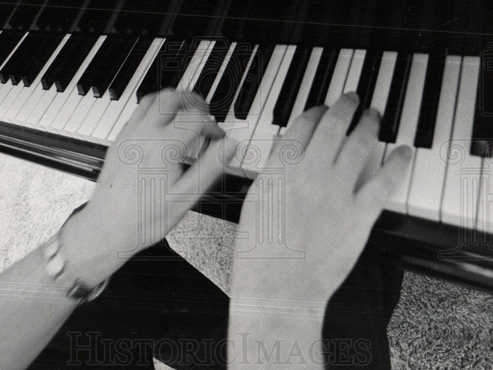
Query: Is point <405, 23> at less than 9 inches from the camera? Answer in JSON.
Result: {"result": false}
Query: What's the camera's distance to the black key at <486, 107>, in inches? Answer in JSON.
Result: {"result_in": 16.7}
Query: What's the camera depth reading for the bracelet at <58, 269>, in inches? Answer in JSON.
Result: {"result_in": 18.1}
